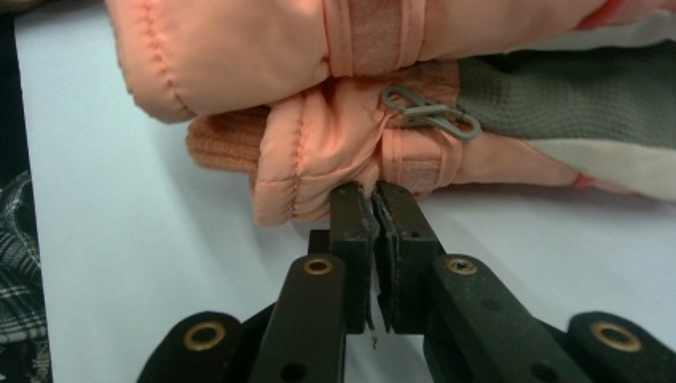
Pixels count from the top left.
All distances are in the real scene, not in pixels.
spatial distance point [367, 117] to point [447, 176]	33 millimeters.
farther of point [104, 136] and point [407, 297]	Point [104, 136].
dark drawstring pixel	No dark drawstring in view.
